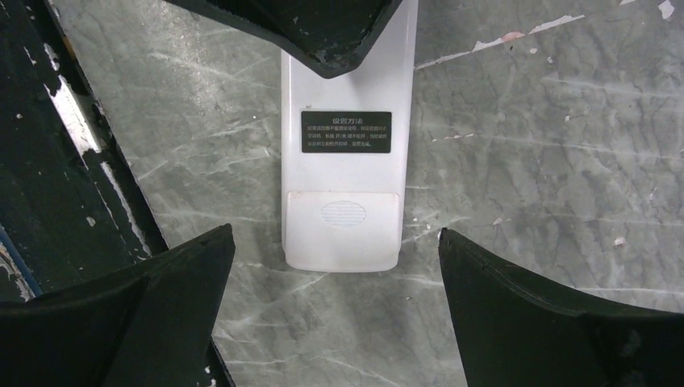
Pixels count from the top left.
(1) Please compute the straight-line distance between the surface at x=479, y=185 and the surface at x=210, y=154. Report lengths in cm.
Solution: 13.0 centimeters
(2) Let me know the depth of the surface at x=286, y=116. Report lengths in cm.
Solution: 14.3 centimeters
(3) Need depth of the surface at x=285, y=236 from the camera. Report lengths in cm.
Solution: 15.6 centimeters
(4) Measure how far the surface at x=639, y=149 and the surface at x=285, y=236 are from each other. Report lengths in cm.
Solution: 17.7 centimeters
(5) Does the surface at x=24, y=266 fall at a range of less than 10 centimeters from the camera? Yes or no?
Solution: no
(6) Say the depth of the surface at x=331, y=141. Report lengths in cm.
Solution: 14.5 centimeters
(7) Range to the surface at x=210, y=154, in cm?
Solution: 16.3 centimeters
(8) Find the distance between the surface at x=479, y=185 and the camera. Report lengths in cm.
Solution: 17.2 centimeters
